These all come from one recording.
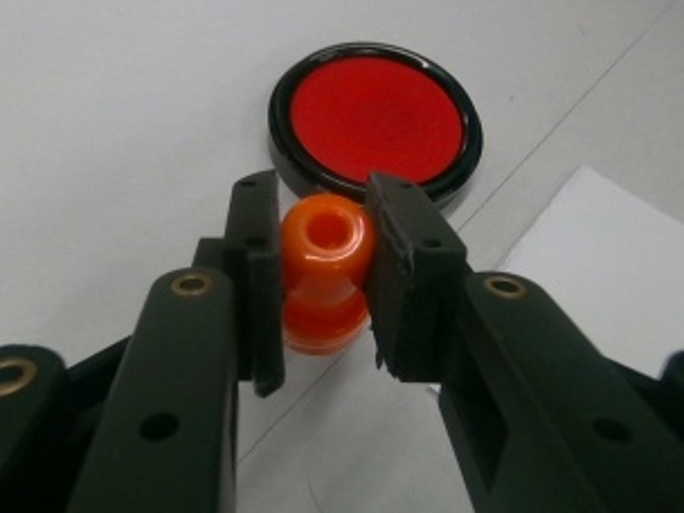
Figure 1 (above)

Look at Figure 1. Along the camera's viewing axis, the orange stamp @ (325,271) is 0.097 m out.
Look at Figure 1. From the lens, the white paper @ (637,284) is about 0.158 m away.
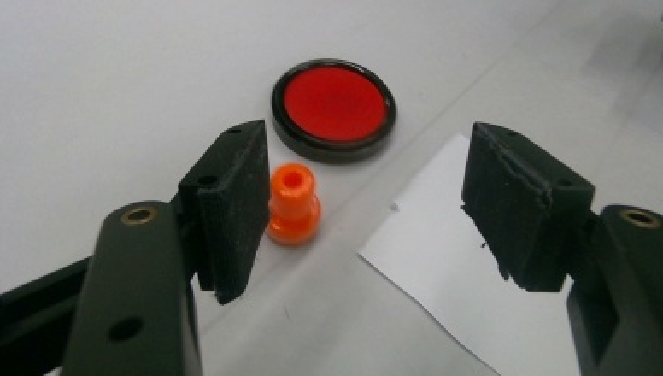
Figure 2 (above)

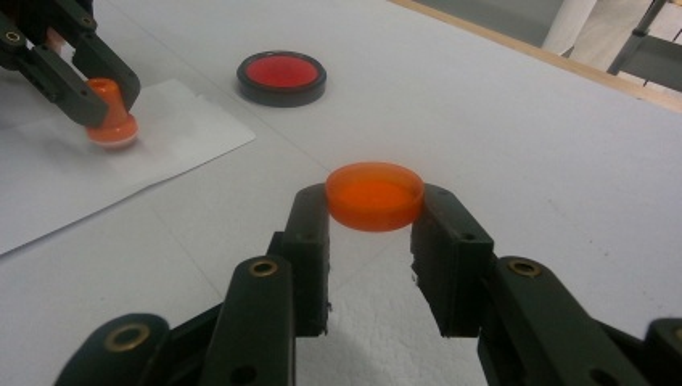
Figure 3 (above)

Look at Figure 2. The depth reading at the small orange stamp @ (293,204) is 0.145 m.
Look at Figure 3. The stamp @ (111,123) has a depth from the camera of 0.191 m.
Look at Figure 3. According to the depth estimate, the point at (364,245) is 0.175 m from the camera.
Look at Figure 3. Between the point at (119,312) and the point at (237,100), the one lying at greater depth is the point at (237,100).
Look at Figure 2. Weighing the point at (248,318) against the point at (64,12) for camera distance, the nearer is the point at (248,318).
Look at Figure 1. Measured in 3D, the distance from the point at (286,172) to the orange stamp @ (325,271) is 0.060 m.
